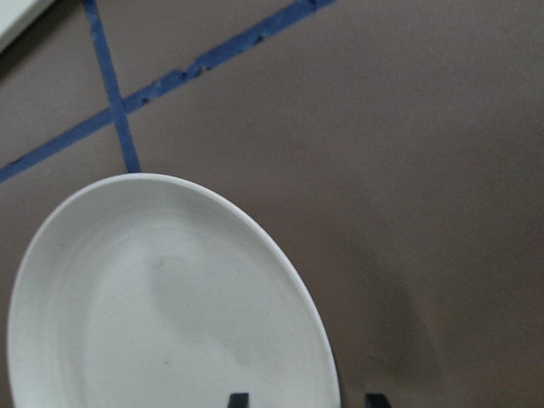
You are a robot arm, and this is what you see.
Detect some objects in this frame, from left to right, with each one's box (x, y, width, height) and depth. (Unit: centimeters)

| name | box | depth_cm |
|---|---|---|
| blue tape | [0, 109, 111, 74] | 23.9 |
| white bowl | [8, 173, 332, 235] | 22.5 |
| blue tape | [82, 0, 58, 173] | 23.4 |
| blue tape | [123, 0, 214, 113] | 20.4 |

